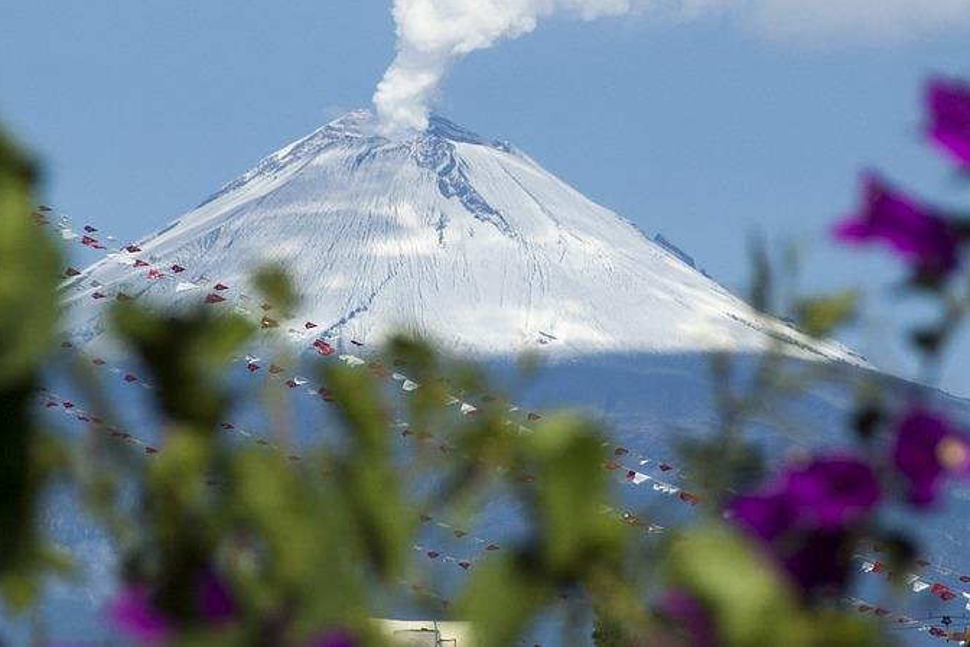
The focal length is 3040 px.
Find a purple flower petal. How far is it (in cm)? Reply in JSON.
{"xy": [901, 228], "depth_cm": 107.1}
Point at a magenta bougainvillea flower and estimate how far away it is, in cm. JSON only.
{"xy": [810, 516], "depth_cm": 105.9}
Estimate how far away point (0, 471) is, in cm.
99.9
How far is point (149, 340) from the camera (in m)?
1.021
